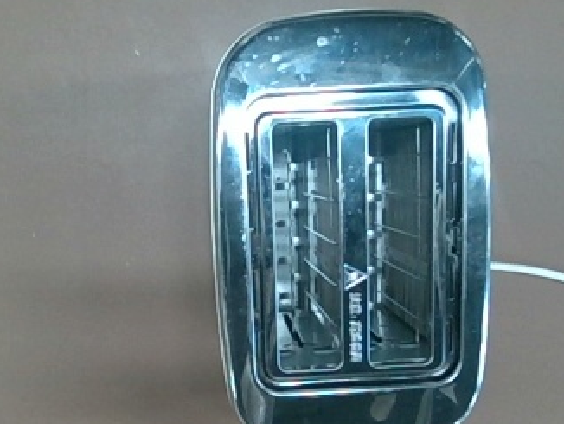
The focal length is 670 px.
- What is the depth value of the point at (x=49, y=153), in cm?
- around 53.3 centimetres
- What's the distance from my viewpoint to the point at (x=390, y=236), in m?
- around 0.434 metres
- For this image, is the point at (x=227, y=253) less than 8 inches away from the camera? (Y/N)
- N
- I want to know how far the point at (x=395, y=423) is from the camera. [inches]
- around 15.2 inches
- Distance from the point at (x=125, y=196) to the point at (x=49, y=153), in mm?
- around 70 millimetres
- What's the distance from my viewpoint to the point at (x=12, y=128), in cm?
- around 52.8 centimetres
